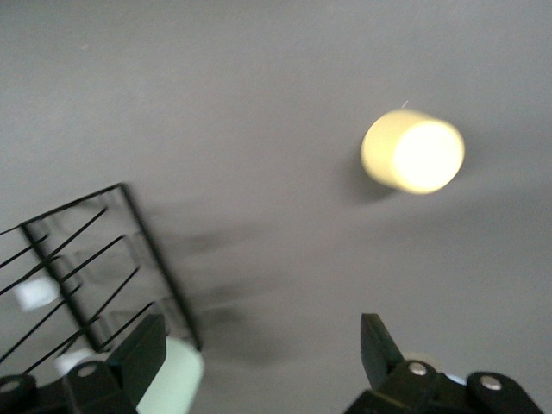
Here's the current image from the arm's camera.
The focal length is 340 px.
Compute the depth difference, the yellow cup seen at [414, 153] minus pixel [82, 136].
-0.088 m.
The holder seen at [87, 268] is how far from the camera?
0.397 m.
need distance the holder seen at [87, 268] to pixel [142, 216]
0.099 m.
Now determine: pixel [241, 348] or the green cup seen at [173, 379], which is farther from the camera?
Pixel [241, 348].
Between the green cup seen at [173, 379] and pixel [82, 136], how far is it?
0.270 m.
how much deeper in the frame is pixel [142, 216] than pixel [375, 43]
0.056 m.
